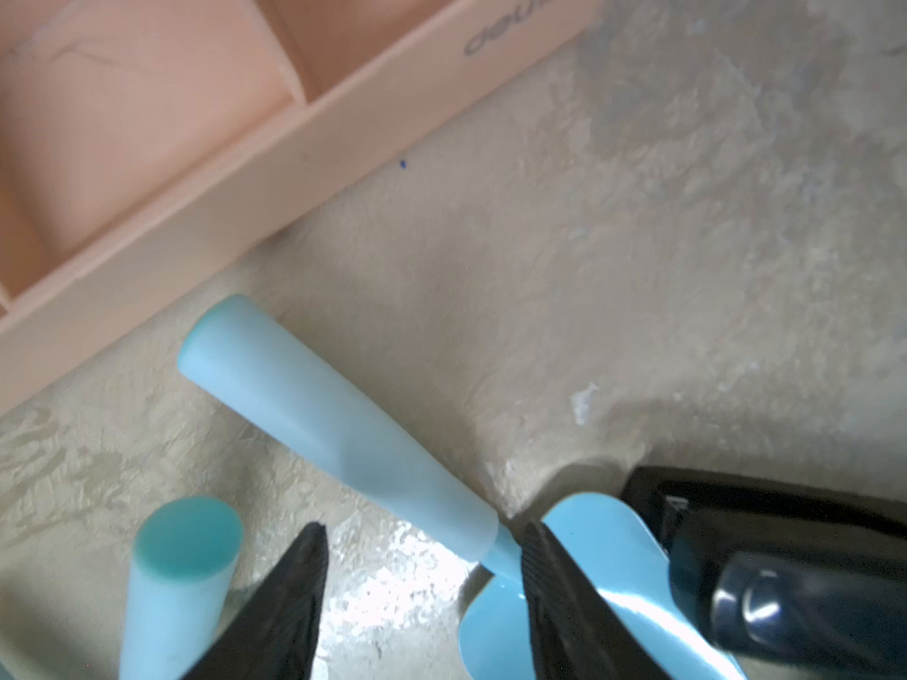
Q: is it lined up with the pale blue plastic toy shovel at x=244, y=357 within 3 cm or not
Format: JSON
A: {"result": false}
